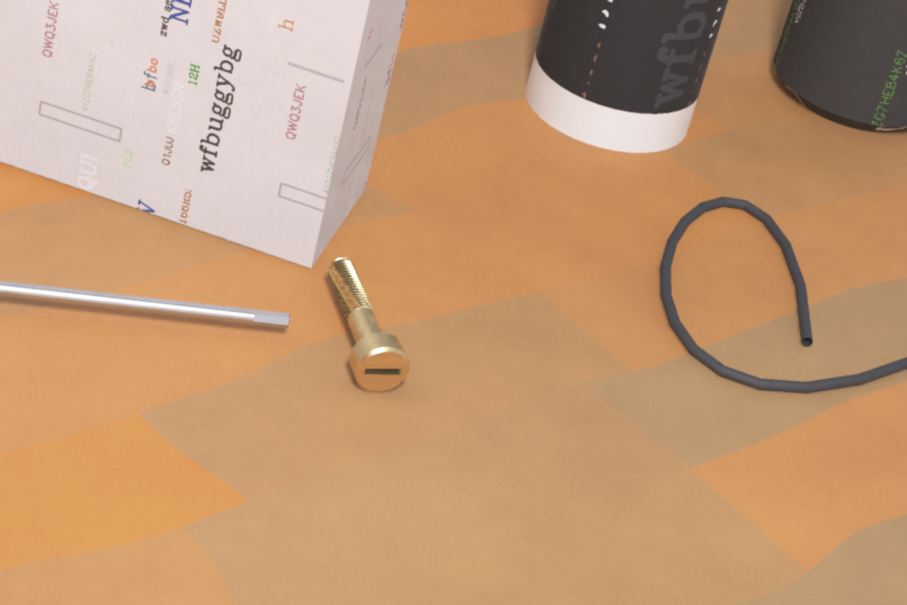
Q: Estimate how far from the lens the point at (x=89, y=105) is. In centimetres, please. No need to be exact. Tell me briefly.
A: 67 cm or so.
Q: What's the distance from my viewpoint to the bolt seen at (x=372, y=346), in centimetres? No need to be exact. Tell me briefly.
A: That's 63 cm.
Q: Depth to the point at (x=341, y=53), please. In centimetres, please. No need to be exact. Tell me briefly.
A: It's roughly 64 cm from the lens.
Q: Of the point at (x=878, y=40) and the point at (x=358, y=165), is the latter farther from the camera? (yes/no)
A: No.
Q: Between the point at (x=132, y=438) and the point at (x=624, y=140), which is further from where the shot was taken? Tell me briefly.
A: The point at (x=624, y=140), I'd say.
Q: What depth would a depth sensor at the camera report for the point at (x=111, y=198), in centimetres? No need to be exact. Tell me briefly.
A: Estimated at 69 cm.
